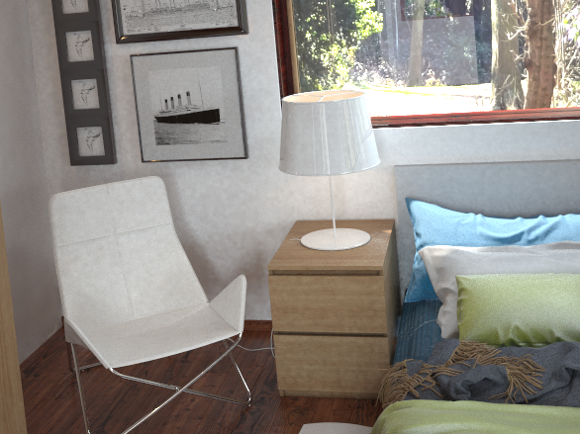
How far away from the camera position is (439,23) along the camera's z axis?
12.2ft

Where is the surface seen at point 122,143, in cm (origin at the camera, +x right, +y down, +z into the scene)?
(-78, -33, 398)

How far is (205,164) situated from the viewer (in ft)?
12.9

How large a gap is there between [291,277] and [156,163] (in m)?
1.01

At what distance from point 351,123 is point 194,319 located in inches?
38.5

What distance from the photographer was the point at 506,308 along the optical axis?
2988mm

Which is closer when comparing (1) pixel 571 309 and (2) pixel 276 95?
(1) pixel 571 309

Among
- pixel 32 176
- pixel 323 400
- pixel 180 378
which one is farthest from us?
pixel 32 176

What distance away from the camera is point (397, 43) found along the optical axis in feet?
12.3

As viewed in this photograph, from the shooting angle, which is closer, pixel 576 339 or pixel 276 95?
pixel 576 339

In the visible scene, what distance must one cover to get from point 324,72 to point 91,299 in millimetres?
1403

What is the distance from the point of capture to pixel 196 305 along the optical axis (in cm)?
357

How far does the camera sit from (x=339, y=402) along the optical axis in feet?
11.2

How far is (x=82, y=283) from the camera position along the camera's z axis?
347 centimetres

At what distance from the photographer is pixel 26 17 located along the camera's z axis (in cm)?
387

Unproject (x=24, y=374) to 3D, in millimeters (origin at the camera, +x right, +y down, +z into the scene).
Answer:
(-1141, 669, 3796)

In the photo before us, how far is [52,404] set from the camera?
11.5 ft

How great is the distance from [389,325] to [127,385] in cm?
110

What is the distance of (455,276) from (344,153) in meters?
0.59

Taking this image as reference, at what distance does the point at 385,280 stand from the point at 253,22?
1.25 meters

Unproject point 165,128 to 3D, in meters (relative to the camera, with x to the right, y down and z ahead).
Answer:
(-0.56, -0.40, 3.89)

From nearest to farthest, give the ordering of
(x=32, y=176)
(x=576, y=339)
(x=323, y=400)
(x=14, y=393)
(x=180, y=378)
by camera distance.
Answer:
(x=14, y=393), (x=576, y=339), (x=323, y=400), (x=180, y=378), (x=32, y=176)

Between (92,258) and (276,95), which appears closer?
(92,258)
